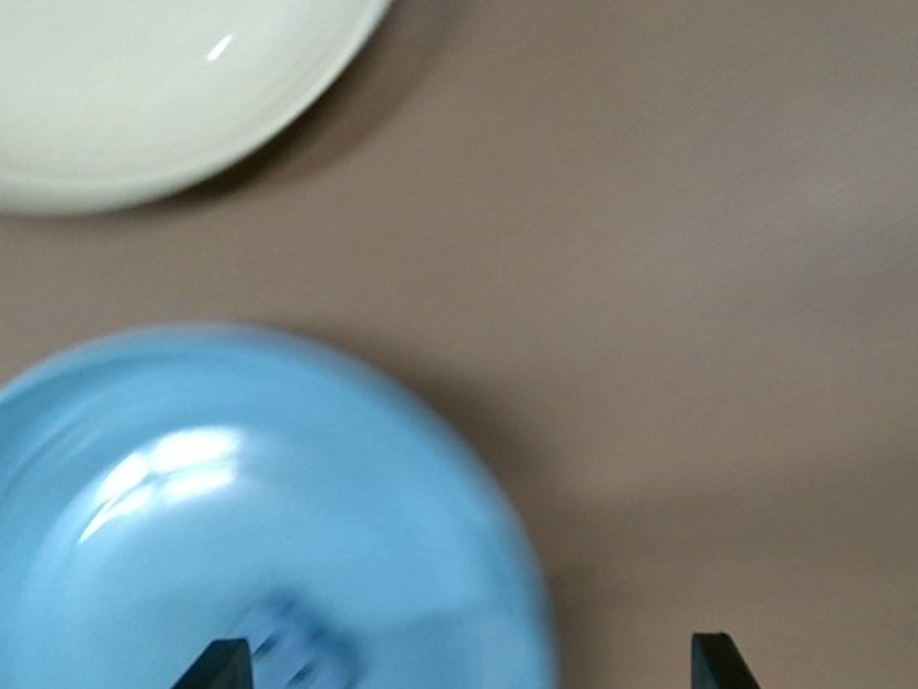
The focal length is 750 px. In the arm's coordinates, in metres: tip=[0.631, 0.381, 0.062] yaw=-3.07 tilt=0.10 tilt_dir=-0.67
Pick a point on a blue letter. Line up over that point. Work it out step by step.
Blue letter: at (299, 647)
Spot straight below the gripper: (497, 576)
Gap right in the image ≈ -0.060 m
Gap up in the image ≈ -0.024 m
Image right, in the arm's axes = (cos(yaw), sin(yaw)) = (cos(-3.07), sin(-3.07)) = (-0.997, -0.072)
Image up, in the arm's axes = (-sin(yaw), cos(yaw)) = (0.072, -0.997)
Move = gap right × image right + gap up × image up = -0.060 × (-0.997, -0.072) + (-0.024) × (0.072, -0.997) = (0.058, 0.028) m
New position = tip + move = (0.631, 0.381) + (0.058, 0.028) = (0.689, 0.409) m
Distance to move = √(0.058² + 0.028²) = 0.064 m
Lined up already (within 0.02 m)? 0.064 ≥ 0.02, so no
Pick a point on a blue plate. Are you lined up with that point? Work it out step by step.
Blue plate: at (77, 545)
Spot straight below the gripper: (497, 576)
Gap right in the image ≈ -0.127 m
Gap up in the image ≈ 0.007 m
Image right, in the arm's axes = (cos(yaw), sin(yaw)) = (cos(-3.07), sin(-3.07)) = (-0.997, -0.072)
Image up, in the arm's axes = (-sin(yaw), cos(yaw)) = (0.072, -0.997)
Move = gap right × image right + gap up × image up = -0.127 × (-0.997, -0.072) + 0.007 × (0.072, -0.997) = (0.127, 0.002) m
New position = tip + move = (0.631, 0.381) + (0.127, 0.002) = (0.758, 0.383) m
Distance to move = √(0.127² + 0.002²) = 0.127 m
Lined up (within 0.02 m)? 0.127 ≥ 0.02, so no
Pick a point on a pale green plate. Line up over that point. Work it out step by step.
Pale green plate: at (116, 45)
Spot straight below the gripper: (497, 576)
Gap right in the image ≈ -0.109 m
Gap up in the image ≈ 0.154 m
Image right, in the arm's axes = (cos(yaw), sin(yaw)) = (cos(-3.07), sin(-3.07)) = (-0.997, -0.072)
Image up, in the arm's axes = (-sin(yaw), cos(yaw)) = (0.072, -0.997)
Move = gap right × image right + gap up × image up = -0.109 × (-0.997, -0.072) + 0.154 × (0.072, -0.997) = (0.120, -0.146) m
New position = tip + move = (0.631, 0.381) + (0.120, -0.146) = (0.751, 0.235) m
Distance to move = √(0.120² + (-0.146)²) = 0.189 m
Lined up already (within 0.02 m)? 0.189 ≥ 0.02, so no
